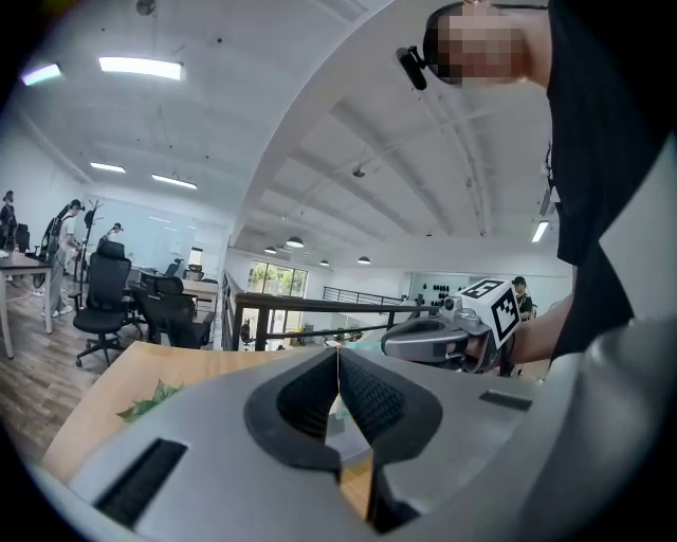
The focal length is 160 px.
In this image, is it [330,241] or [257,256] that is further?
[330,241]

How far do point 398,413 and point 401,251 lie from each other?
6.593 m

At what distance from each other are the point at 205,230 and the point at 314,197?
11.586ft

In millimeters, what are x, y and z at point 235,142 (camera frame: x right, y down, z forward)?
(-2194, -2742, 2511)

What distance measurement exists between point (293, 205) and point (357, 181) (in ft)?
7.193

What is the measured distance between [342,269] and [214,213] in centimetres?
519.3

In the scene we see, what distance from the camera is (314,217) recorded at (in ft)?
18.004

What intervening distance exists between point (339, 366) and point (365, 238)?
6846 mm

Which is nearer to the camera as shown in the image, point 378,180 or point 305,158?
point 305,158

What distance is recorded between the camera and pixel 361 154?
109.87 inches

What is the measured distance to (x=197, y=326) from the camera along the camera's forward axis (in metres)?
1.248

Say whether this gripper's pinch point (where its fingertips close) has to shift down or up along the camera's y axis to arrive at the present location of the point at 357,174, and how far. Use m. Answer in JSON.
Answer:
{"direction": "up", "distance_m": 1.585}

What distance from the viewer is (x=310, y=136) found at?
8.101ft

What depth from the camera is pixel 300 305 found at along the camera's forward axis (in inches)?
40.09

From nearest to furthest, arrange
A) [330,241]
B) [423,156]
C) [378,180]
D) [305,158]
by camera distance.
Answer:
[423,156]
[305,158]
[378,180]
[330,241]

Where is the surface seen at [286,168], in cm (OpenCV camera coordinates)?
(-125.1, -245.4, 337.3)

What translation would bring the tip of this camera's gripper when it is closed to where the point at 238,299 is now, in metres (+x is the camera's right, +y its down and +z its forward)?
(-0.547, 0.102, 0.668)

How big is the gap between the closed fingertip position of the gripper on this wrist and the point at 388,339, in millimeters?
107

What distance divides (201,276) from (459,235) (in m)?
8.105

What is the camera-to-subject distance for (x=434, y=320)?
8.66 inches

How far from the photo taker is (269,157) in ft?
3.966

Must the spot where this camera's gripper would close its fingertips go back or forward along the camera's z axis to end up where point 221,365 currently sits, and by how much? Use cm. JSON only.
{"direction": "forward", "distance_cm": 39.0}

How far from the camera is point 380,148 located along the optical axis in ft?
7.975

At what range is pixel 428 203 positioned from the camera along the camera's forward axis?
3.773 m

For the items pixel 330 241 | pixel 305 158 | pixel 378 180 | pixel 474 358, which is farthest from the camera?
pixel 330 241

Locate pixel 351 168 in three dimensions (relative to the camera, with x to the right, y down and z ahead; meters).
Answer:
(0.309, -2.302, 3.250)

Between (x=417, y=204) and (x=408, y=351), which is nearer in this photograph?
(x=408, y=351)
